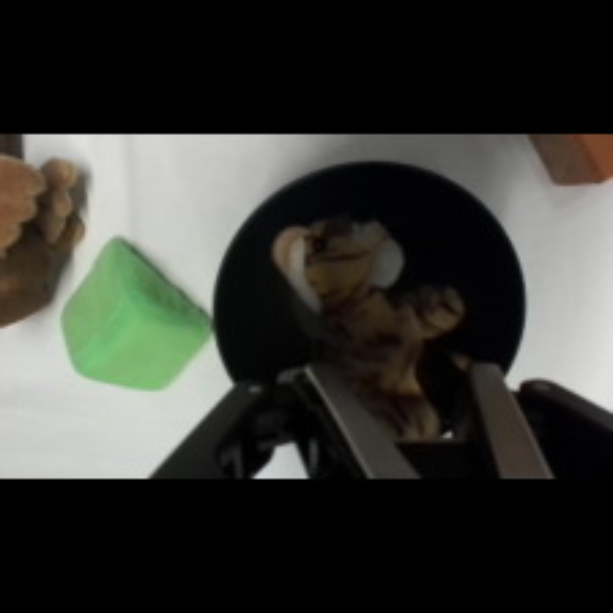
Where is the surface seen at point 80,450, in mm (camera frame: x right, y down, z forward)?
(-210, 129, 306)

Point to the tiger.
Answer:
(359, 307)

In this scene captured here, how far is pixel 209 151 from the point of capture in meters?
0.228

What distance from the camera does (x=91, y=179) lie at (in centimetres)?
23.6

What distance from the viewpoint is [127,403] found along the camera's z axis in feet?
0.949

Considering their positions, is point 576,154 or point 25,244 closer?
point 576,154

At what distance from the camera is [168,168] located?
0.232 meters

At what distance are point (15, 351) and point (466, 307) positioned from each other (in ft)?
1.179

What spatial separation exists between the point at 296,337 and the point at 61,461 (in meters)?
0.261

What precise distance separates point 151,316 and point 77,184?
115 millimetres

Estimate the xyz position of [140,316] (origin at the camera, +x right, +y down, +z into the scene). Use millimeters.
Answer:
(-108, 4, 214)

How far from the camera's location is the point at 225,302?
0.198m

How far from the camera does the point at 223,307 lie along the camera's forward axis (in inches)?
7.74

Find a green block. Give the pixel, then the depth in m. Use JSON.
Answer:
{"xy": [129, 316], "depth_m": 0.214}

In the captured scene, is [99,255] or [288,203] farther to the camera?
[99,255]

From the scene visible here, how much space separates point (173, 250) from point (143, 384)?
0.351 ft

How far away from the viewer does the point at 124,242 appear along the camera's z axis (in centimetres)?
24.7

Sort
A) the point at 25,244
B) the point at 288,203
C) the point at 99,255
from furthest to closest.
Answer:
the point at 99,255, the point at 25,244, the point at 288,203

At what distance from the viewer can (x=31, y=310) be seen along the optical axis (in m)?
0.243

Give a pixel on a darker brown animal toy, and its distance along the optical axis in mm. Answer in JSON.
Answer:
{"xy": [39, 233], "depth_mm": 224}
